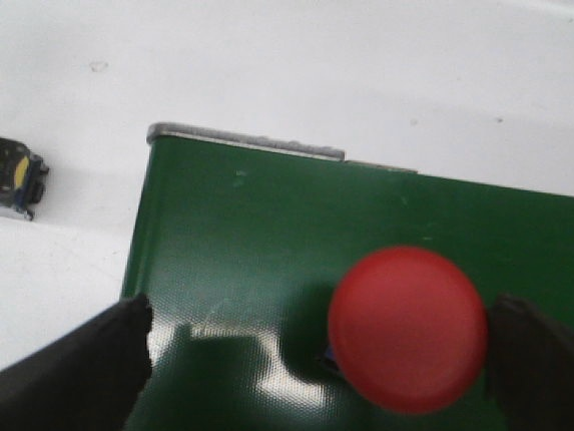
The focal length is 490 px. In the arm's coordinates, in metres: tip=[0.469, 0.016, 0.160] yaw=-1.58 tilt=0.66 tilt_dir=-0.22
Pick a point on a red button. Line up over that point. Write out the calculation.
Red button: pixel (408, 328)
Where the gripper would land: (282, 361)
Gap right in the image ≈ 0.019 m
Gap up in the image ≈ 0.008 m
Image right, in the arm's axes = (cos(yaw), sin(yaw)) = (cos(-1.58), sin(-1.58)) = (-0.009, -1.000)
Image up, in the arm's axes = (-sin(yaw), cos(yaw)) = (1.000, -0.009)
Move = gap right * image right + gap up * image up = 0.019 * (-0.009, -1.000) + 0.008 * (1.000, -0.009) = (0.008, -0.019) m
Goal = tip + move = (0.469, 0.016) + (0.008, -0.019) = (0.477, -0.003) m
Distance to move = sqrt(0.008^2 + (-0.019)^2) = 0.021 m
Lined up before the move (within 0.02 m)? 0.021 >= 0.02, so no
